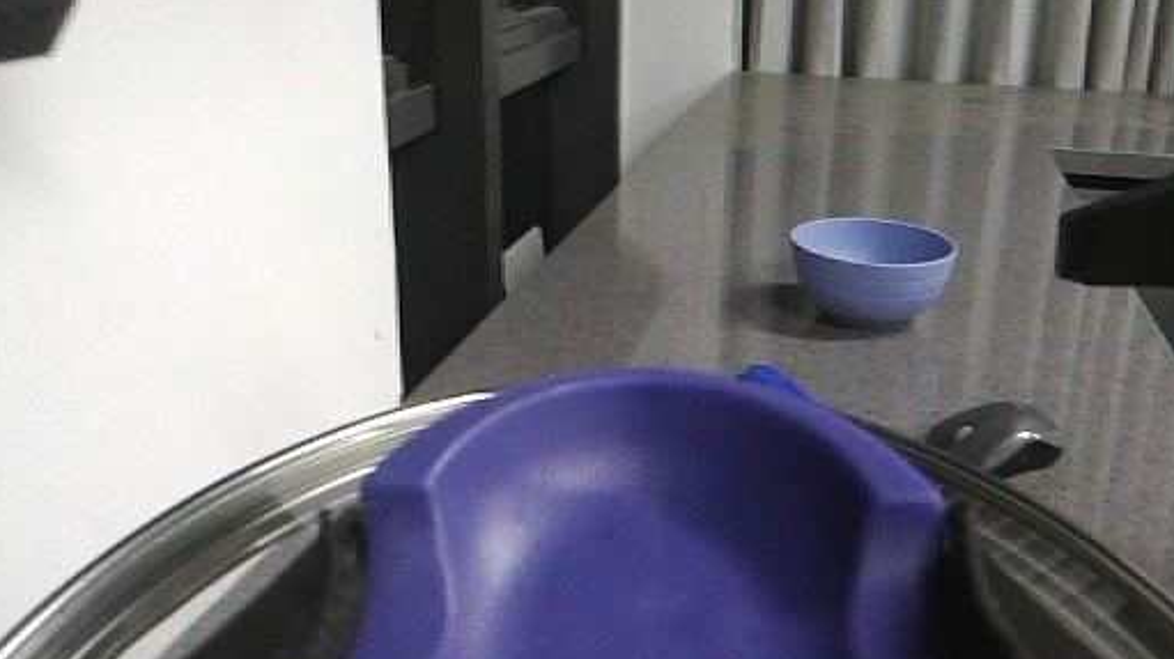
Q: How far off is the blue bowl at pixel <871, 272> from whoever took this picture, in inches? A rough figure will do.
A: 37
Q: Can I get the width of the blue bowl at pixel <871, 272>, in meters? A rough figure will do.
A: 0.13
